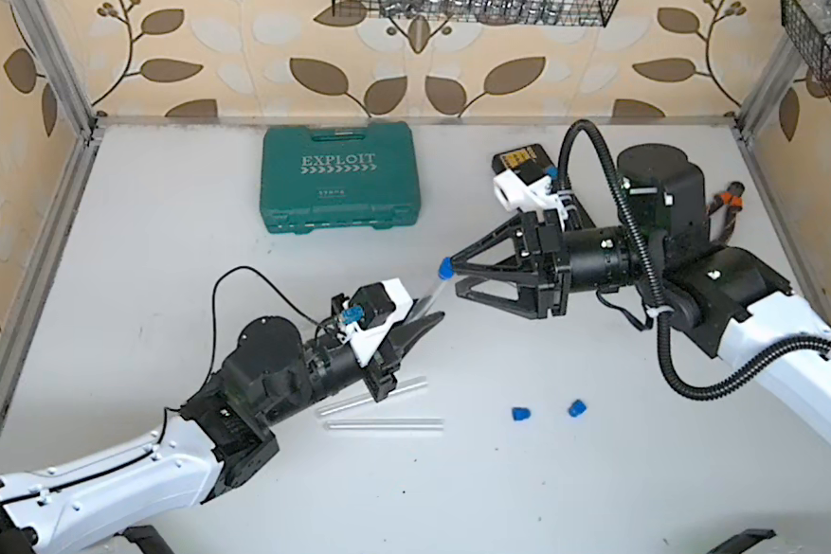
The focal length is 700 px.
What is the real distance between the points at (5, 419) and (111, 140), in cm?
50.1
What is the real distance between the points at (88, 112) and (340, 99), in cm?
45.3
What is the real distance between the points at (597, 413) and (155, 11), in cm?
86.6
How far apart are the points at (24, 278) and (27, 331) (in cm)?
12.8
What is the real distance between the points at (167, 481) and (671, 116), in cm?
106.8
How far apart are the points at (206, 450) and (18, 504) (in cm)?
15.9
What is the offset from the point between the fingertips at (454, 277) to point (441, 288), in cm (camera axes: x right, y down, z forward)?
-1.2, 1.1, 0.9
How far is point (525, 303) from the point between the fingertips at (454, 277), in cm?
7.2
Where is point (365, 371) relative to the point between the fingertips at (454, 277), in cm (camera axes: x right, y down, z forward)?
-8.5, 9.3, 1.7
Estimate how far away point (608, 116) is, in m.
1.259
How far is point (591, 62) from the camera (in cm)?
117.6
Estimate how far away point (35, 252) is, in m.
1.120
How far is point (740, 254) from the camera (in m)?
0.580
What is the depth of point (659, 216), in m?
0.578
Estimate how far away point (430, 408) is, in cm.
90.3
